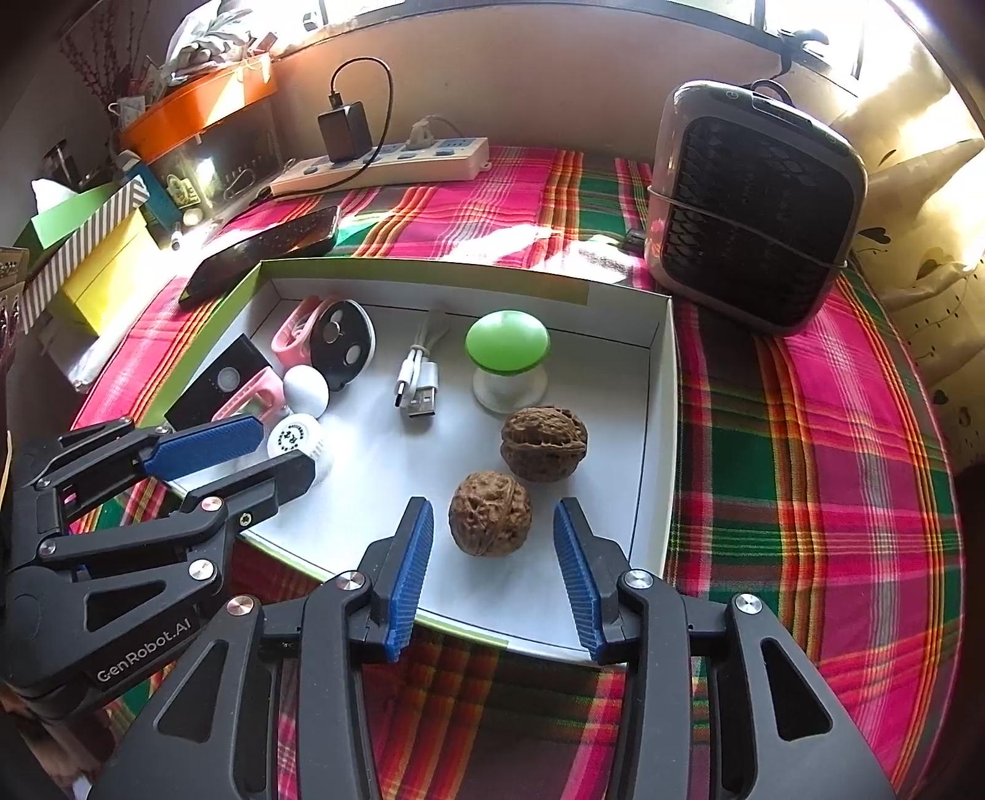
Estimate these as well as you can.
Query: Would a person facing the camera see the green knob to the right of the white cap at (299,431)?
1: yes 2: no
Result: 2
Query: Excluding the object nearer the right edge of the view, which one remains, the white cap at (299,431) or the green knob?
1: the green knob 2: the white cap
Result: 2
